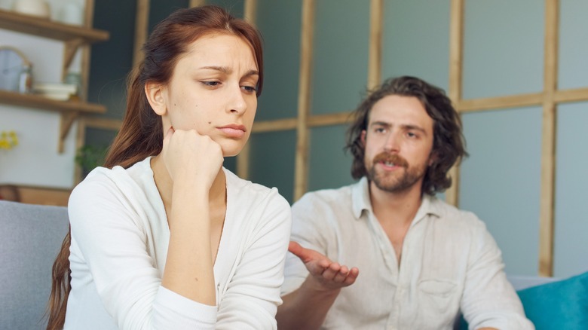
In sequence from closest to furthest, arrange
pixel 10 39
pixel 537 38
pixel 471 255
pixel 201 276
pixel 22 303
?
1. pixel 201 276
2. pixel 22 303
3. pixel 471 255
4. pixel 537 38
5. pixel 10 39

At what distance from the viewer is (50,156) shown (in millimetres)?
5207

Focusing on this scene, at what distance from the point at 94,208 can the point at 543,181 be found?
2732mm

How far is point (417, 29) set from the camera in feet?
13.8

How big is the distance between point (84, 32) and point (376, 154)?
11.0ft

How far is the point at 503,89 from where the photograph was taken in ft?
12.3

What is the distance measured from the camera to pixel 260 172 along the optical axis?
17.3 feet

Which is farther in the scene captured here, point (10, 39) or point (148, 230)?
point (10, 39)

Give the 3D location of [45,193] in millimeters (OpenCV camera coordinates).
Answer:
(-1703, 194, 4926)

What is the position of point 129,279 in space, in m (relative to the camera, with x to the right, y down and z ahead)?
(-0.27, 0.19, 1.16)

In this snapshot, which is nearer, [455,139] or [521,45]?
[455,139]

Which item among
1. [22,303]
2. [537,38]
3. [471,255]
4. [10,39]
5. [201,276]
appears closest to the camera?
[201,276]

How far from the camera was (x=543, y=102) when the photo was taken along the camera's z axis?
11.6 ft

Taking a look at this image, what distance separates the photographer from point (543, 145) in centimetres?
351

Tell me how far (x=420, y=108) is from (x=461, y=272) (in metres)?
0.62

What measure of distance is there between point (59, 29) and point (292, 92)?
5.57 feet

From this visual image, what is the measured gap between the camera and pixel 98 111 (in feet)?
17.2

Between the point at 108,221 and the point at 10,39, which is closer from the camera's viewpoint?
the point at 108,221

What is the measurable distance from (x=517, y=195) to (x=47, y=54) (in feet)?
11.4

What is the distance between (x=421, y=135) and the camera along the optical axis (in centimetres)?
250

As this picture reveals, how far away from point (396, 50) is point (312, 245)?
8.01ft

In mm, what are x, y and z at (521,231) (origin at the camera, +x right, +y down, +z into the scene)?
(1135, 333, 3588)

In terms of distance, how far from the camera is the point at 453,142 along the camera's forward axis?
103 inches
